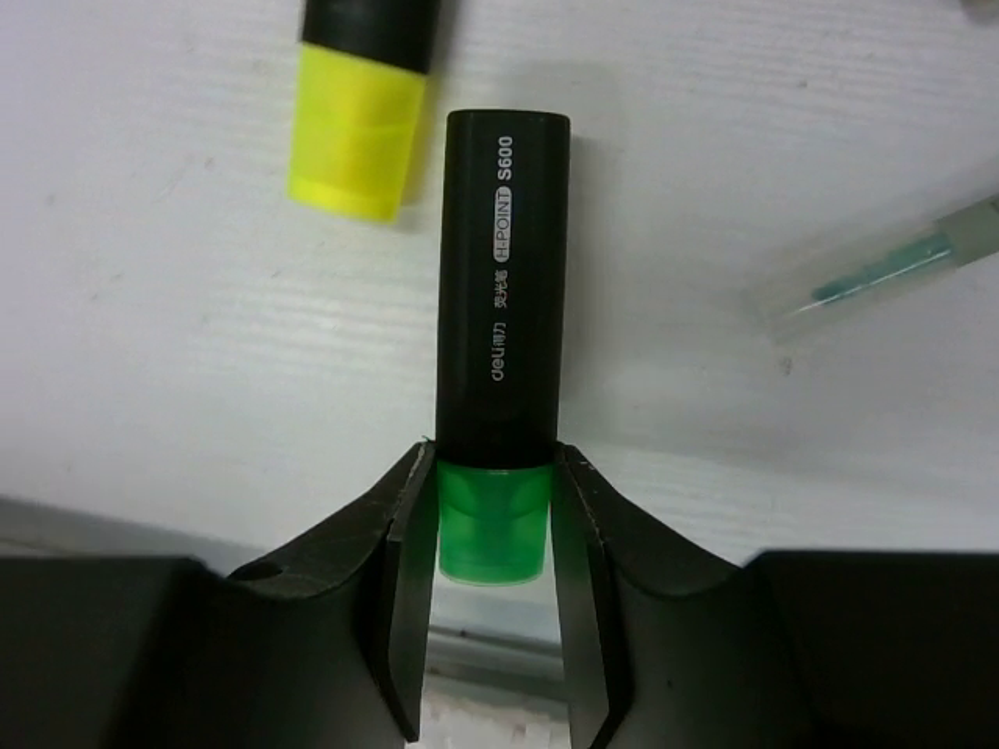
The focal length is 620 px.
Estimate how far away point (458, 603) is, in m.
0.216
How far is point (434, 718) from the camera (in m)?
0.219
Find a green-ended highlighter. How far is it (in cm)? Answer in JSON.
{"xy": [508, 156], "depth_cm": 11.6}
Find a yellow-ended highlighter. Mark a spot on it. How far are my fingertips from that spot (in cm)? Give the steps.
Where the fingertips would meet: pixel (494, 458), depth ≈ 14.9 cm
Yellow-ended highlighter: pixel (366, 47), depth ≈ 11.8 cm
Forward = object depth - fingertip depth = 11.8 - 14.9 = -3.1 cm
Right of the fingertips ≈ -2.5 cm
Down from the fingertips ≈ -8.4 cm
Straight-line distance = √(forward² + right² + down²) = √((-3.1)² + (-2.5)² + (-8.4)²) = 9.3 cm
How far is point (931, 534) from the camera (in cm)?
15.8
